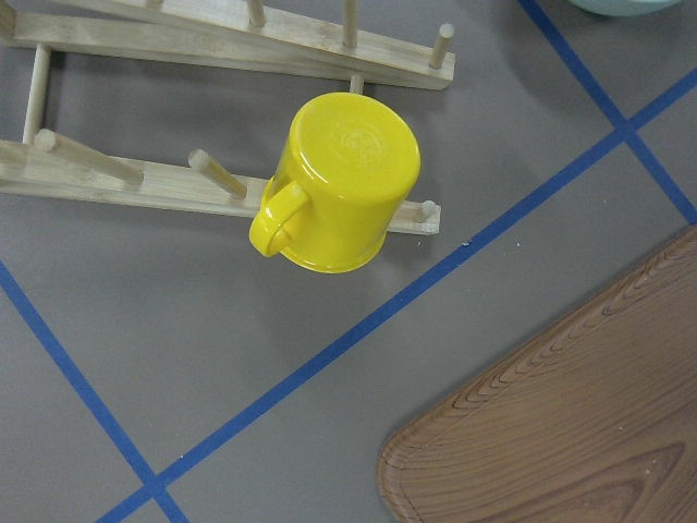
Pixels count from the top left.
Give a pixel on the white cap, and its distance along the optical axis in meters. not visible
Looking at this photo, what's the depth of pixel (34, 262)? 0.340 metres
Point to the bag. bag not found
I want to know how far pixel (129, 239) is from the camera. 0.341 metres
